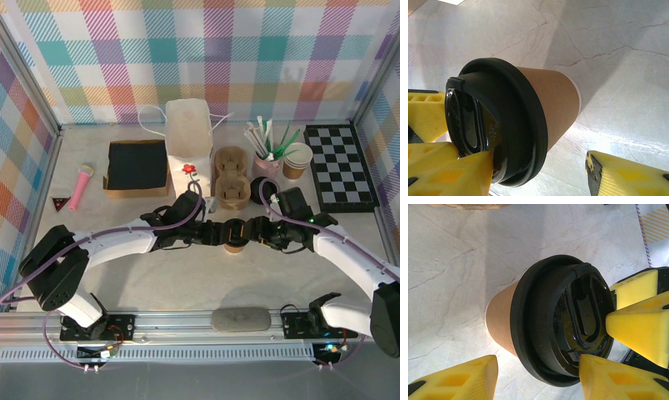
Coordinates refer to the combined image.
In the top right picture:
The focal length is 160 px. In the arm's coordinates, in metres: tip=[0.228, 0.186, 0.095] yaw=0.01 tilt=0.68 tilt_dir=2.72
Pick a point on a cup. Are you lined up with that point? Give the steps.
Cup: at (550, 102)
Where the gripper would land, going straight down: (539, 158)
Error right in the picture ~ -0.004 m
Error up in the picture ~ 0.030 m
Picture right, in the arm's axes = (cos(yaw), sin(yaw)) = (cos(0.01), sin(0.01)) = (1.000, 0.010)
Picture up, in the arm's axes = (-sin(yaw), cos(yaw)) = (-0.010, 1.000)
Move = error right * picture right + error up * picture up = -0.004 * (1.000, 0.010) + 0.030 * (-0.010, 1.000) = (-0.004, 0.030) m
Target = tip + move = (0.228, 0.186) + (-0.004, 0.030) = (0.224, 0.216) m
Distance to move = sqrt((-0.004)**2 + 0.030**2) = 0.030 m
Lined up (within 0.02 m)? 0.030 >= 0.02, so no
